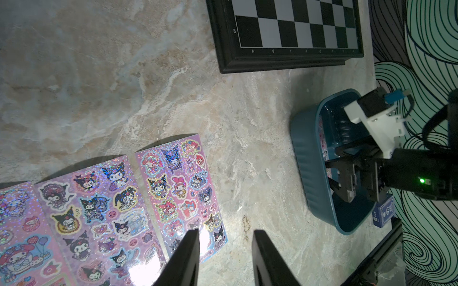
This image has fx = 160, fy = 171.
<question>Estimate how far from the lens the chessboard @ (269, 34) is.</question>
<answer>Somewhere near 24.8 centimetres.</answer>
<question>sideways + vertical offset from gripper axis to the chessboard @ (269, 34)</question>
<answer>Jog 6.8 centimetres right and 12.0 centimetres up.</answer>
